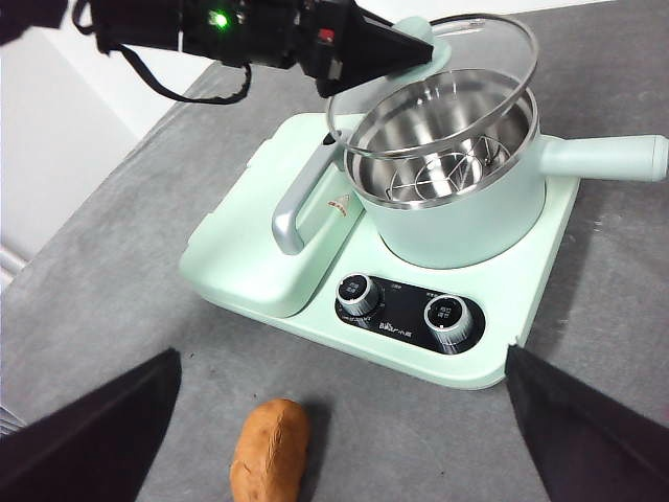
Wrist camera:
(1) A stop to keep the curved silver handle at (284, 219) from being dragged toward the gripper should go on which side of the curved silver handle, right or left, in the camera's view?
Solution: Right.
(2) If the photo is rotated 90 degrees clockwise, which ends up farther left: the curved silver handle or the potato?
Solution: The potato.
